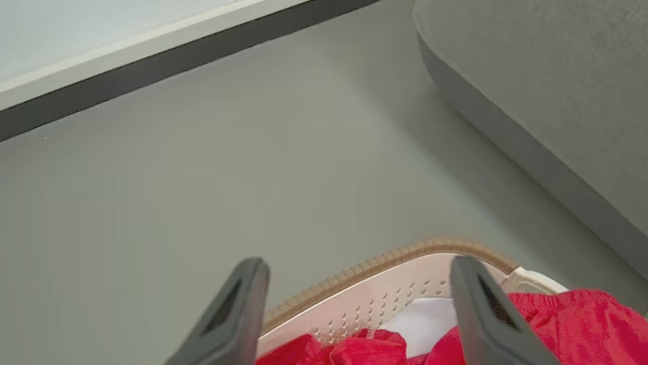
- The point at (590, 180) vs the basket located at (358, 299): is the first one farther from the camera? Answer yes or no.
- yes
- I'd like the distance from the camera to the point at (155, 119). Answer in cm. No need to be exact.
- The camera sees the point at (155, 119) at a depth of 61cm.
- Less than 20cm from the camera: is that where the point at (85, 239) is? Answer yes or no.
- no
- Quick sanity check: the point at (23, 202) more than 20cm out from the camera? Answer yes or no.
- yes
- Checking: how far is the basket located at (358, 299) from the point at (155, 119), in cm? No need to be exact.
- The distance separating the basket located at (358, 299) and the point at (155, 119) is roughly 41cm.
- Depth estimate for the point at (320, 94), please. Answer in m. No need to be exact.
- The depth of the point at (320, 94) is 0.65m.
